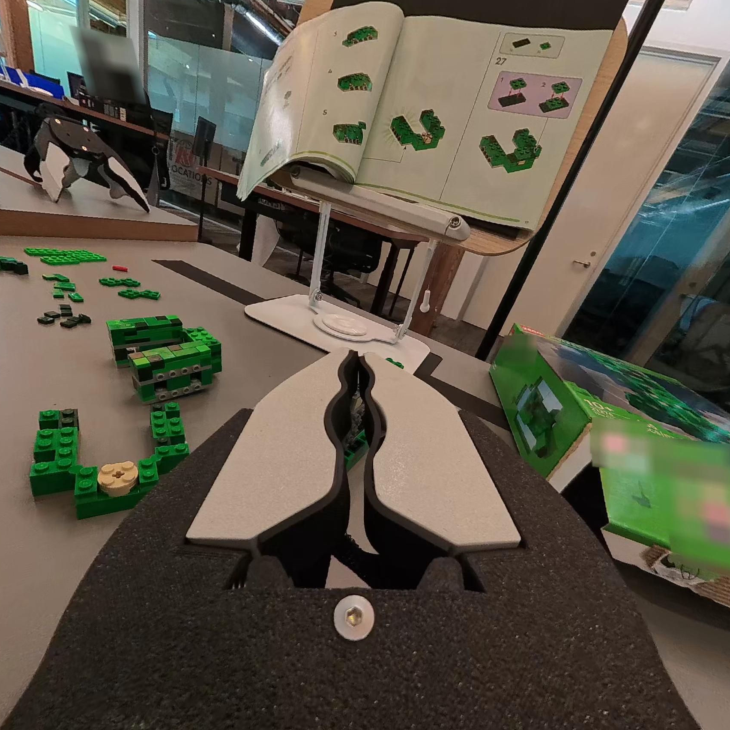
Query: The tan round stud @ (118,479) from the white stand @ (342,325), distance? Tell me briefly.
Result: It's about 0.330 metres.
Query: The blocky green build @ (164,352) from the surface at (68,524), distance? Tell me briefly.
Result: It's about 0.116 metres.
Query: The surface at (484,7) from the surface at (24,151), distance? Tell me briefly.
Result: It's about 4.109 metres.
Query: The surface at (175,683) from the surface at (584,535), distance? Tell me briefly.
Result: It's about 0.069 metres.
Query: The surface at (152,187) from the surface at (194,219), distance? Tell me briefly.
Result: It's about 1.861 metres.
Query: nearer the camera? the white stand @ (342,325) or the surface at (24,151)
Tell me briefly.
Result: Looks like the white stand @ (342,325).
